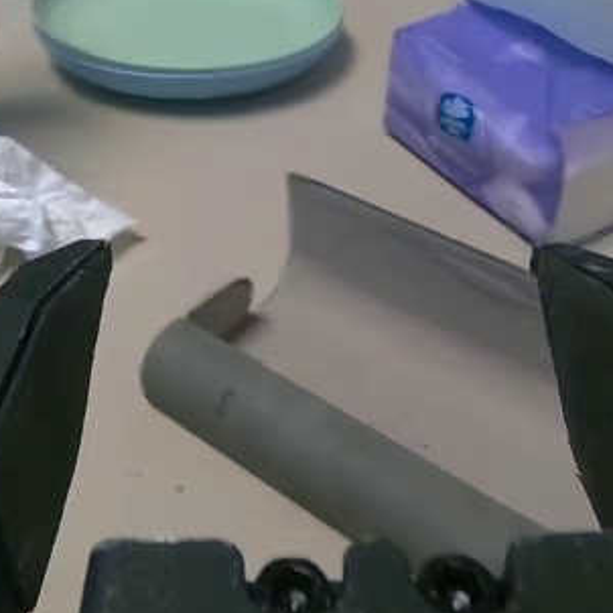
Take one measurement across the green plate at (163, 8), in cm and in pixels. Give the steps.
Physical size ≈ 18.5 cm
Opposite edges: (35, 8), (339, 8)
Size in pixels = 339 − 35 = 304 px
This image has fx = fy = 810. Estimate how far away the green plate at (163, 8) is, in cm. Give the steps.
Distance = focal length × physical size ÷ size in pixels = 810 × 18.5 ÷ 304 = 49.3 cm
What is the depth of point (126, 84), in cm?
42.8
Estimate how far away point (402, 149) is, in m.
0.404
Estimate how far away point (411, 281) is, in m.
0.280
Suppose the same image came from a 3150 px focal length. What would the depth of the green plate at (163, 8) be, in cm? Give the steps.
Distance = focal length × physical size ÷ size in pixels = 3150 × 18.5 ÷ 304 = 191.7 cm
